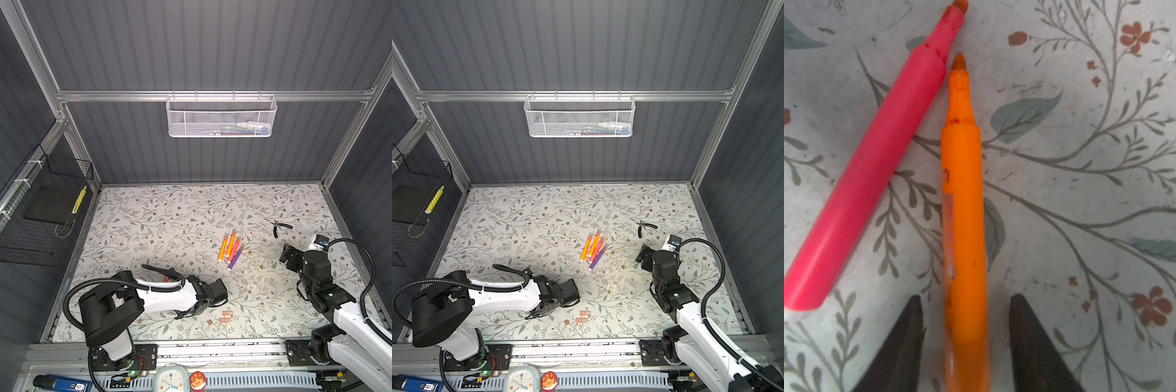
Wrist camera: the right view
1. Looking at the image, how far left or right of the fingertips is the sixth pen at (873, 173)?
It comes to 3.1 centimeters to the left.
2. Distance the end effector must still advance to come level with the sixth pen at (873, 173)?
The sixth pen at (873, 173) is 1.7 centimeters ahead.
